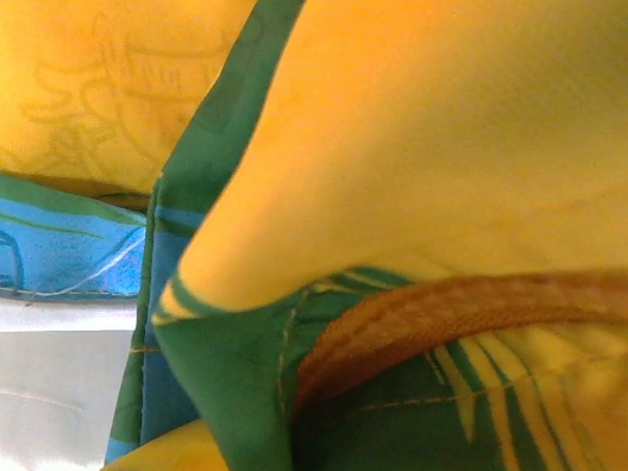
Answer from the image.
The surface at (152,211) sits 8.0 cm from the camera.
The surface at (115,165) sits 8.5 cm from the camera.
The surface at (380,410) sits 6.6 cm from the camera.
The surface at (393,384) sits 7.0 cm from the camera.
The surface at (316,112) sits 6.1 cm from the camera.
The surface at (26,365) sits 10.2 cm from the camera.
